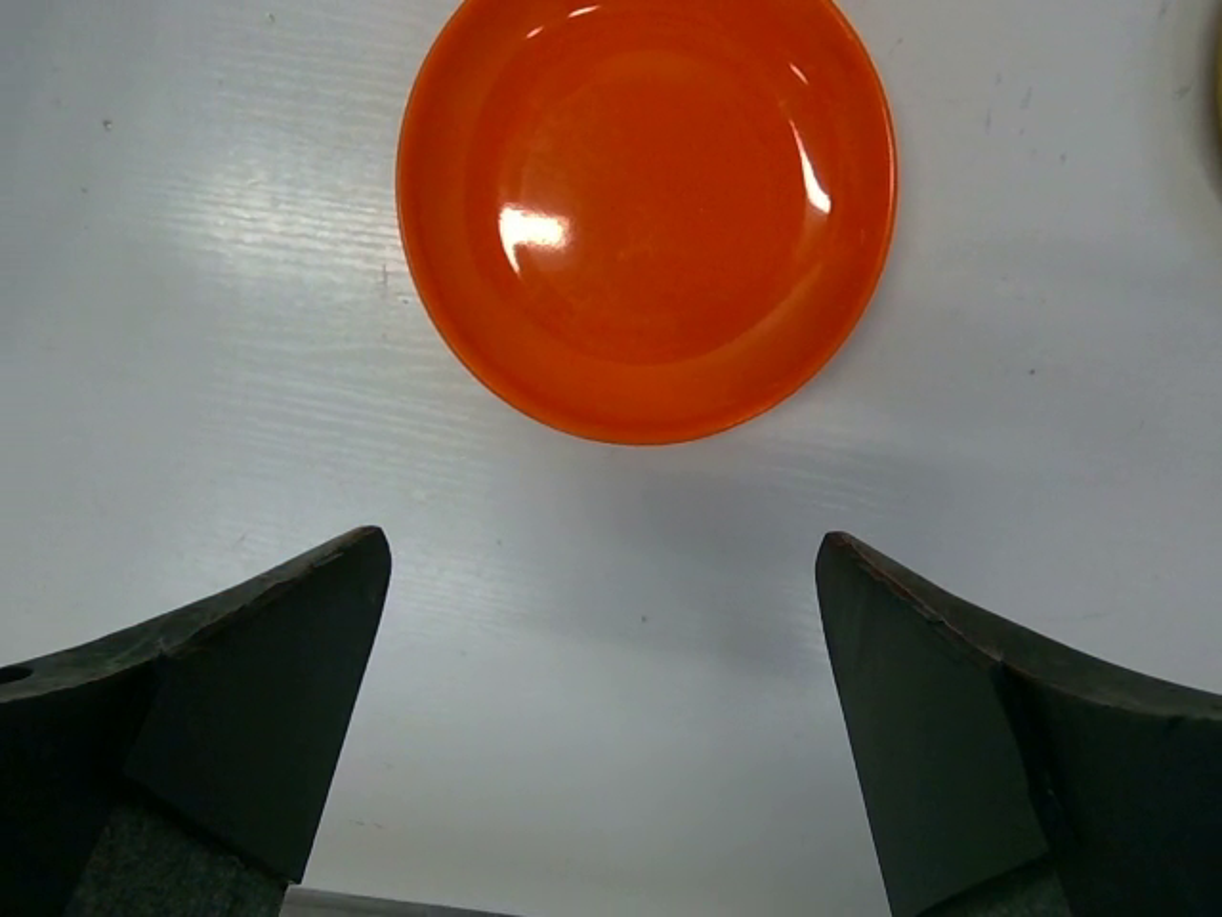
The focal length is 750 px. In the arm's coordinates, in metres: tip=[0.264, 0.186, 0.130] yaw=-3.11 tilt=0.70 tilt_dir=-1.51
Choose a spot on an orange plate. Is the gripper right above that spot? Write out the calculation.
Orange plate: pixel (646, 211)
Where the gripper would land: (615, 462)
Gap right in the image ≈ 0.010 m
Gap up in the image ≈ 0.084 m
Image right, in the arm's axes = (cos(yaw), sin(yaw)) = (cos(-3.11), sin(-3.11)) = (-1.000, -0.032)
Image up, in the arm's axes = (-sin(yaw), cos(yaw)) = (0.032, -1.000)
Move = gap right × image right + gap up × image up = 0.010 × (-1.000, -0.032) + 0.084 × (0.032, -1.000) = (-0.007, -0.084) m
Target = tip + move = (0.264, 0.186) + (-0.007, -0.084) = (0.257, 0.102) m
Length of the move = √((-0.007)² + (-0.084)²) = 0.084 m
Lined up (within 0.02 m)? 0.084 ≥ 0.02, so no
